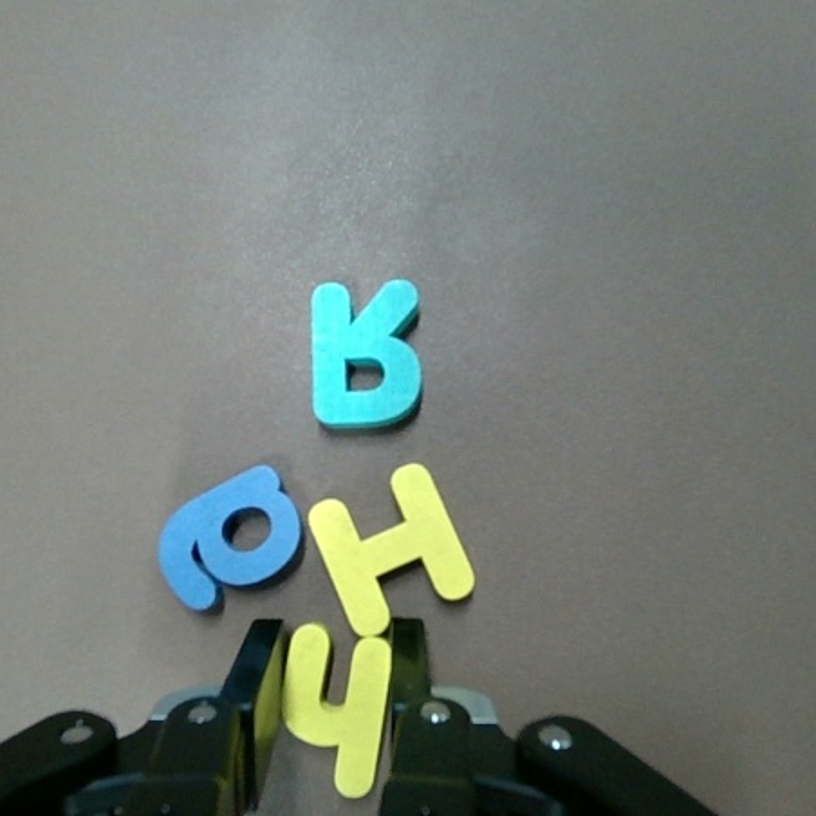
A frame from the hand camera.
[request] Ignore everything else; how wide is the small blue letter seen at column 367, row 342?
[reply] My estimate is 2.4 cm.
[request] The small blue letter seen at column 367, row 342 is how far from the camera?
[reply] Close to 16.3 cm.
